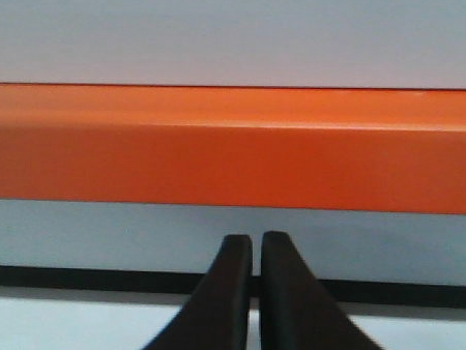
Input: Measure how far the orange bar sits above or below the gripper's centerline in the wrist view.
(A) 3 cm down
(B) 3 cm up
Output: (B)
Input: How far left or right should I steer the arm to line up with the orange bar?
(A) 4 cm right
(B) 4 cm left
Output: (A)
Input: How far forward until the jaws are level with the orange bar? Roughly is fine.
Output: 1 cm.
